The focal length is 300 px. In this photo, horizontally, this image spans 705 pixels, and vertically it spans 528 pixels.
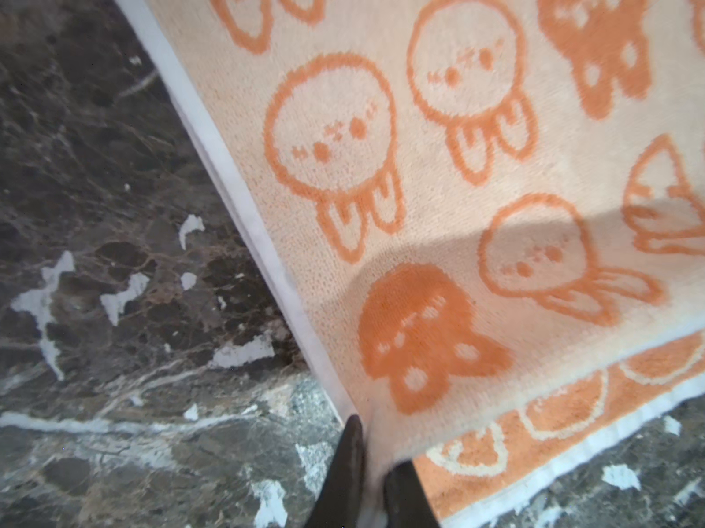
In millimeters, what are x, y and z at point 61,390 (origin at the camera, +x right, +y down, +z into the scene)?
(-111, 46, 120)

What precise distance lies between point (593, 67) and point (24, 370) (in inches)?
9.51

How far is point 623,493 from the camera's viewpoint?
6.10 inches

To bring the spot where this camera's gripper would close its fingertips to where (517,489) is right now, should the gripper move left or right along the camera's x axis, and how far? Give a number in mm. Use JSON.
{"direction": "right", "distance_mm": 75}

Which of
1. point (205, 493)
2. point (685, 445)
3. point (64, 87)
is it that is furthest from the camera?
point (685, 445)

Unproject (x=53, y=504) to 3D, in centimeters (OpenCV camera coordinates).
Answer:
(-12.0, 9.1, 12.6)

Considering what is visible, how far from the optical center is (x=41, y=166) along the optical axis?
0.109m

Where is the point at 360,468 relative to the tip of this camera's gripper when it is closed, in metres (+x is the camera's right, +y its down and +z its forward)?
(-0.002, -0.003, -0.020)

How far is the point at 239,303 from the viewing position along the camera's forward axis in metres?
0.122

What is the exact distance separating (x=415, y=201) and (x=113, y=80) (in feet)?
0.372

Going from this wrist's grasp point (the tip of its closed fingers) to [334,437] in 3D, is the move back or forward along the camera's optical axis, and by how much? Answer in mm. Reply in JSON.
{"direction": "forward", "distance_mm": 39}

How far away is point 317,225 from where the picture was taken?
0.370ft

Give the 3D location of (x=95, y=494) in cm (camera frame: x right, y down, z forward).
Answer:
(-10.4, 8.8, 12.7)

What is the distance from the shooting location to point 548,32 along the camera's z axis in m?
0.107

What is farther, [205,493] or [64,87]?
[205,493]

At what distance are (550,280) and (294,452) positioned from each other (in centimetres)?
12.7

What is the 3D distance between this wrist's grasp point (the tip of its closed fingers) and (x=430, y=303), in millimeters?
50

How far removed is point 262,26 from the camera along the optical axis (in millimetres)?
103

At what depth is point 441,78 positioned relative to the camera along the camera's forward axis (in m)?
0.107

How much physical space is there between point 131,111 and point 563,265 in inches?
6.66

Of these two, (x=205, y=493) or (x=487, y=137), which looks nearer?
(x=487, y=137)

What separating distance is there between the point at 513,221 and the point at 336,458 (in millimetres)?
100

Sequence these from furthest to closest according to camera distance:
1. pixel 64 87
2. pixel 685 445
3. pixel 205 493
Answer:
pixel 685 445, pixel 205 493, pixel 64 87

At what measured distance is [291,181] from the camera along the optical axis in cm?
11.0

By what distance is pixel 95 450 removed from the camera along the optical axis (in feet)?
0.408

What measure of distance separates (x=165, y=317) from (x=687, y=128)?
0.731 ft

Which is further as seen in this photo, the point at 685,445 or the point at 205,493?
the point at 685,445
